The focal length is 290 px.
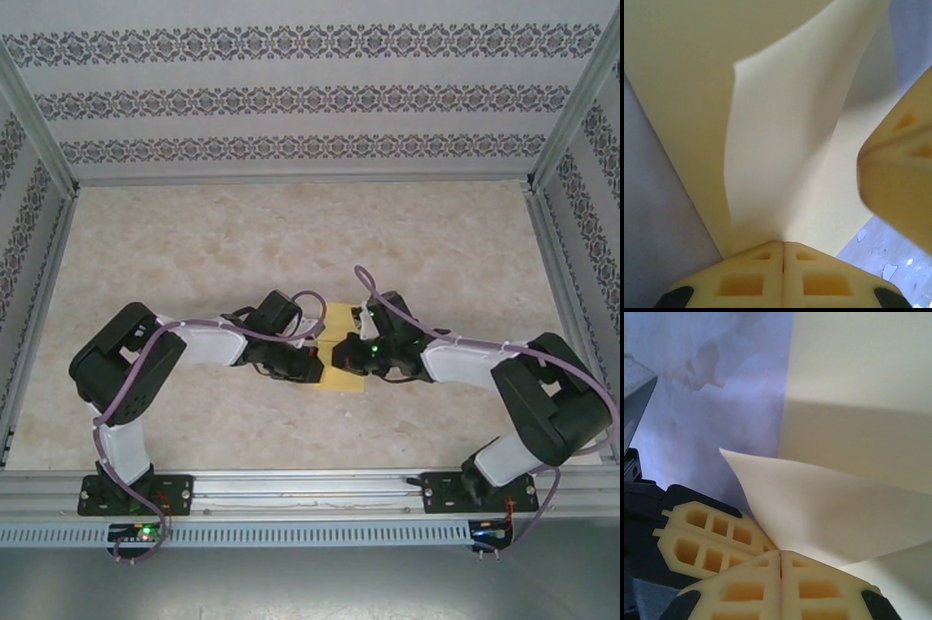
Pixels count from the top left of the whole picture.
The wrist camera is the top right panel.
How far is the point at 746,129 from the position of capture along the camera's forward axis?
77 millimetres

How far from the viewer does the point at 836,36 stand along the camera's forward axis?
9.2cm

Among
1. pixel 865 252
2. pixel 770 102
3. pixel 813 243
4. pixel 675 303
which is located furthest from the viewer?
pixel 865 252

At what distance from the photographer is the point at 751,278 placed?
0.072 metres

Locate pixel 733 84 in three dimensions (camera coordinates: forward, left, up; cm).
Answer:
(7.2, 1.1, 1.7)

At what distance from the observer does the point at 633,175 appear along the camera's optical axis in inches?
2.45

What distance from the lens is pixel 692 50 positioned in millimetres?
65

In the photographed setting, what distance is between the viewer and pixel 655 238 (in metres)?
0.068

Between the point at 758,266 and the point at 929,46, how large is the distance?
0.129 meters

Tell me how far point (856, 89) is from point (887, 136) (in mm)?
45

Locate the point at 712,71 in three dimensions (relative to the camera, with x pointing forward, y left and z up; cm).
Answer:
(6.8, 1.5, 1.9)

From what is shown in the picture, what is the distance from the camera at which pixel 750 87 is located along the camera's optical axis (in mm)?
75

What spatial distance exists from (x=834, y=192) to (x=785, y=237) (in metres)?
0.026

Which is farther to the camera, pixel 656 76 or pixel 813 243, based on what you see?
pixel 813 243

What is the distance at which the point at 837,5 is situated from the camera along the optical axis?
0.295 feet

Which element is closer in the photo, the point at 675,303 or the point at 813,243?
the point at 675,303
